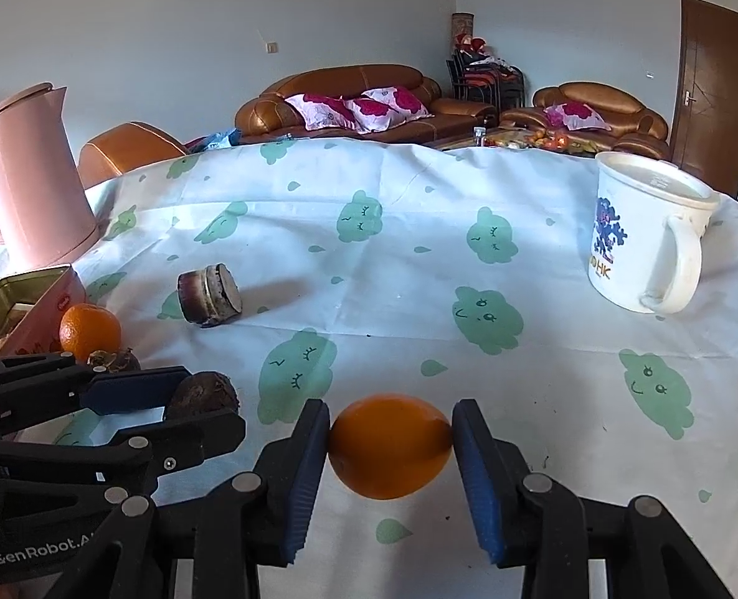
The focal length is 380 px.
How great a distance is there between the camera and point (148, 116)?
1.997 m

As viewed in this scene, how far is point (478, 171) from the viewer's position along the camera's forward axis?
33.6cm

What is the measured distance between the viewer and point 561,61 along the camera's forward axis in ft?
10.031

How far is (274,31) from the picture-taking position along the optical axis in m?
2.348

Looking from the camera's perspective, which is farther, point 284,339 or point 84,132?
point 84,132

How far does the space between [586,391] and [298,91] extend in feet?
9.255

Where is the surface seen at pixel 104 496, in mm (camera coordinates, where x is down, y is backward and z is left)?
(49, -71, 69)

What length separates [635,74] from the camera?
2.592 metres

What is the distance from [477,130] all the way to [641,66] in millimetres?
2687

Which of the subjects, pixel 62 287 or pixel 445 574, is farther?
pixel 62 287

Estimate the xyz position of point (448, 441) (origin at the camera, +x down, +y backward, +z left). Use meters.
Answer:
(0.043, -0.107, -0.023)

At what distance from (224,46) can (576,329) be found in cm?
290.5

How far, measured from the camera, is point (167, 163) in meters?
0.436

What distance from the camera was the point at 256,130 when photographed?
2.292m

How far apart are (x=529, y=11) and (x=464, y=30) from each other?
2.726ft

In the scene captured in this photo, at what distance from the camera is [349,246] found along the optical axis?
31.7cm

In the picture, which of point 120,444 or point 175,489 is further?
point 175,489

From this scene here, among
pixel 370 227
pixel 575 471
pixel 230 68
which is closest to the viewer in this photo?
pixel 575 471

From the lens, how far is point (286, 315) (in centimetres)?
24.9

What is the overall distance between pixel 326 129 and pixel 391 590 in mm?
2370

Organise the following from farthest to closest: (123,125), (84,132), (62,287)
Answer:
(84,132), (123,125), (62,287)

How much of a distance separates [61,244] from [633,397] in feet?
1.856

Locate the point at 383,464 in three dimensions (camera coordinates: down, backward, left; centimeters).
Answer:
(4.7, -10.1, -0.4)
